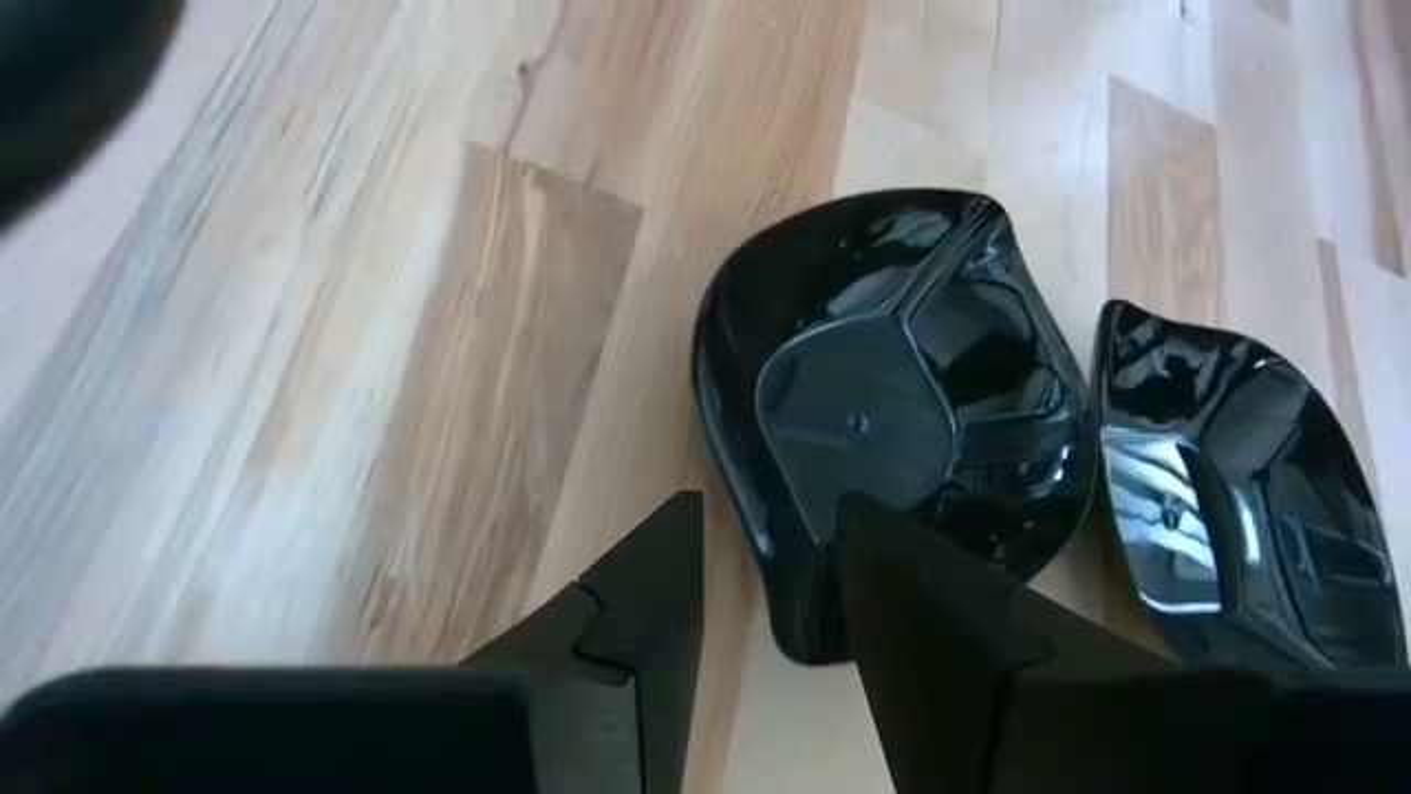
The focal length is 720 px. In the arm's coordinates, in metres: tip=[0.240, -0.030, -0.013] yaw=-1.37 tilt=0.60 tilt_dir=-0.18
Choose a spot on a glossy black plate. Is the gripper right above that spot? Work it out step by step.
Glossy black plate: pixel (889, 376)
Going straight down, the gripper lands at: (761, 529)
Gap right in the picture ≈ 0.025 m
Gap up in the picture ≈ 0.028 m
Picture right, in the arm's axes = (cos(yaw), sin(yaw)) = (cos(-1.37), sin(-1.37)) = (0.199, -0.980)
Picture up, in the arm's axes = (-sin(yaw), cos(yaw)) = (0.980, 0.199)
Move = gap right × picture right + gap up × picture up = 0.025 × (0.199, -0.980) + 0.028 × (0.980, 0.199) = (0.032, -0.019) m
Target = tip + move = (0.240, -0.030) + (0.032, -0.019) = (0.272, -0.049) m
Distance to move = √(0.032² + (-0.019)²) = 0.037 m
Lined up (within 0.02 m)? 0.037 ≥ 0.02, so no
